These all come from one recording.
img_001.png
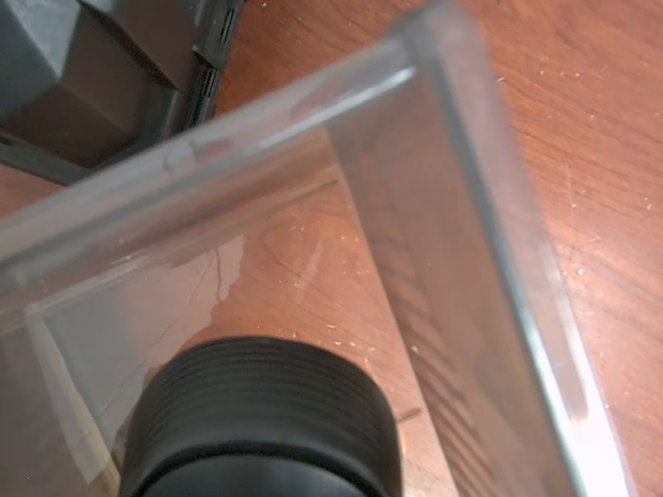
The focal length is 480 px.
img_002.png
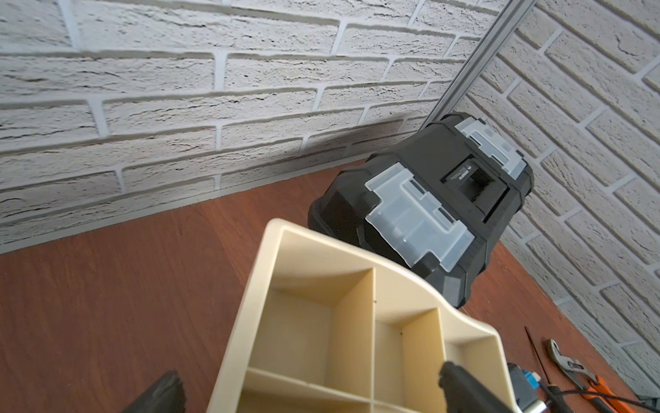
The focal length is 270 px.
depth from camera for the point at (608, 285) approx. 58.9 cm
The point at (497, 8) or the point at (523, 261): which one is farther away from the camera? the point at (523, 261)
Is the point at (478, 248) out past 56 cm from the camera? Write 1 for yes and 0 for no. 0
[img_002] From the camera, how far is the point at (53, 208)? approx. 32.6 cm
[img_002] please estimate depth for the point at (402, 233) approx. 29.6 cm
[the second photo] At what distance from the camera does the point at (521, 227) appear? approx. 68.4 cm
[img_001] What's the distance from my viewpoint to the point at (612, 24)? approx. 28.6 cm
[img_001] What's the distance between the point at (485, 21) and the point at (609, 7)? approx. 6.1 cm
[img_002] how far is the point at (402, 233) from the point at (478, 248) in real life approx. 10.4 cm
